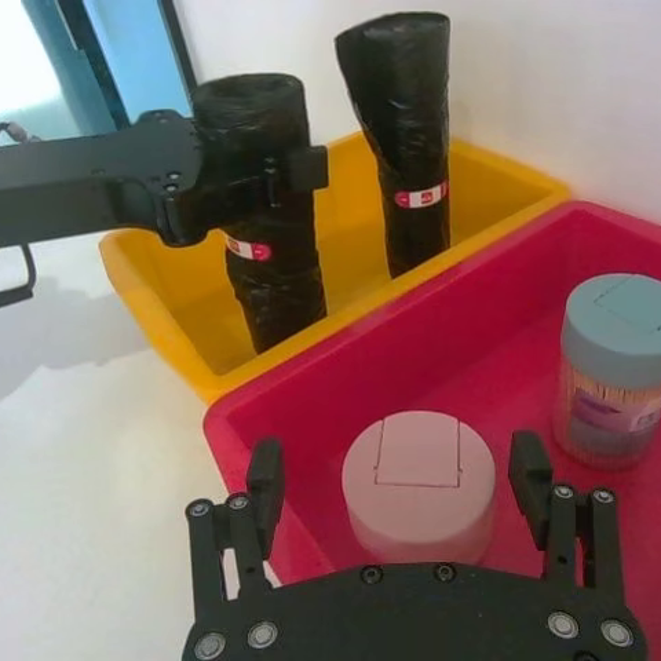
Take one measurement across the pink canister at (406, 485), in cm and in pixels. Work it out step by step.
Physical span ≈ 4.8 cm
Edges: (341, 484), (494, 487)
Span in pixels = √((494 - 341)² + (487 - 484)²) = 153 px
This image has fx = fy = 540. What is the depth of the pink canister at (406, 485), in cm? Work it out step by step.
Distance from the camera = focal length · physical span / span in pixels = 540 · 4.8 / 153 = 16.9 cm
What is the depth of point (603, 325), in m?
0.212
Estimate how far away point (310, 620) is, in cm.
10.3
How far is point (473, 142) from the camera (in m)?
0.385
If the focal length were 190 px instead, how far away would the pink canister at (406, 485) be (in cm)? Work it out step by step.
Distance from the camera = focal length · physical span / span in pixels = 190 · 4.8 / 153 = 6.0 cm
